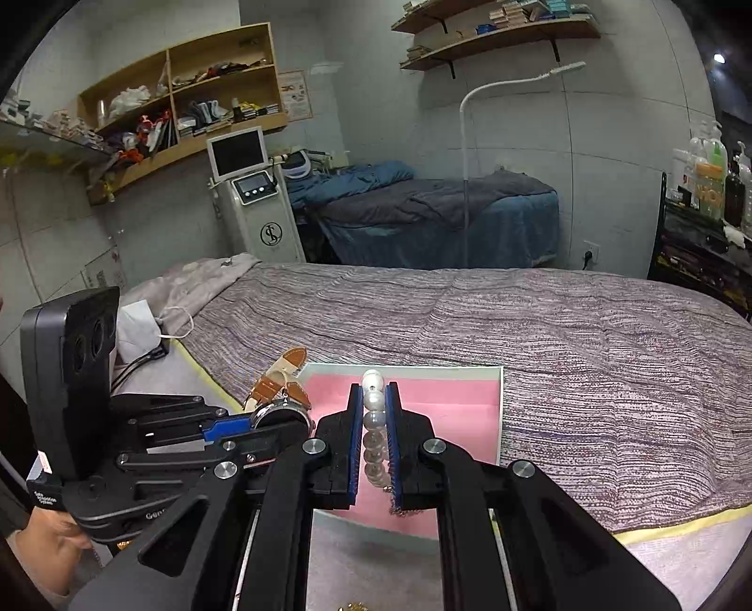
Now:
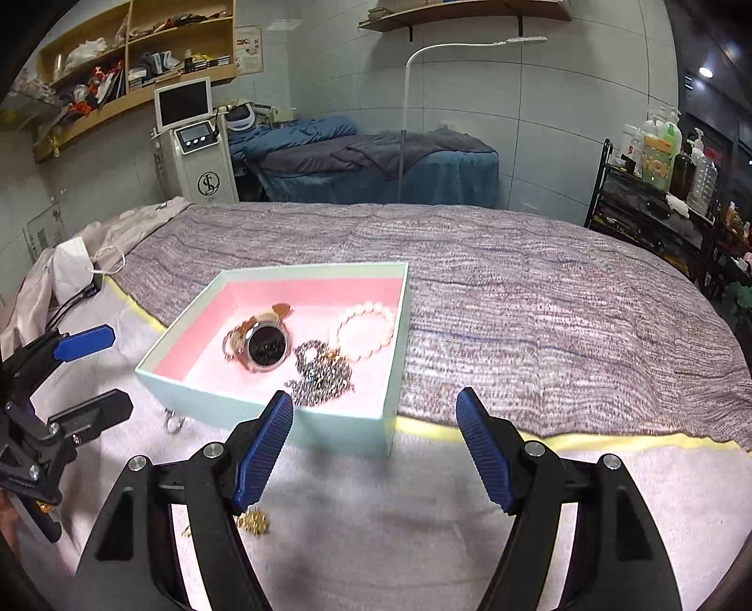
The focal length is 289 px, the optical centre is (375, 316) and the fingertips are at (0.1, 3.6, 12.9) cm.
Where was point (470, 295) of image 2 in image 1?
[556, 386]
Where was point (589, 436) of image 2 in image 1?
[651, 529]
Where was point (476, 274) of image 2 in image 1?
[561, 361]
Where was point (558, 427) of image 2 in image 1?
[627, 523]
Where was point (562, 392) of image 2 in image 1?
[634, 488]
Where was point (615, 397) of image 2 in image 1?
[678, 487]
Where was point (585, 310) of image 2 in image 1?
[660, 392]
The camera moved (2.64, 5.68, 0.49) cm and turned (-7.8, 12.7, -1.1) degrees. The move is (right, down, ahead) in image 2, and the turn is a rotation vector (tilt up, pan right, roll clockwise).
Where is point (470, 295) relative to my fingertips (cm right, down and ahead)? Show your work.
Same point in image 1: (556, 386)
Lens distortion: too large to triangulate
Estimated depth: about 26.8 cm
Right of the camera: about 9.1 cm
Down from the camera: about -2.0 cm
Offset = (right, down, depth) - fingertips = (9.1, -2.0, 26.8) - (0.1, 3.6, 12.9) = (9.0, -5.6, 13.9) cm
If I closed now, would that point be between the fingertips? no
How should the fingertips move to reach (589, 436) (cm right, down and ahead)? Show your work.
Same point in image 1: (651, 529)
Lens distortion: too large to triangulate
Estimated depth: about 13.1 cm
Right of the camera: about 13.3 cm
Down from the camera: about 7.4 cm
Offset = (right, down, depth) - fingertips = (13.3, 7.4, 13.1) - (0.1, 3.6, 12.9) = (13.2, 3.8, 0.2) cm
If I closed now, would that point be between the fingertips? no
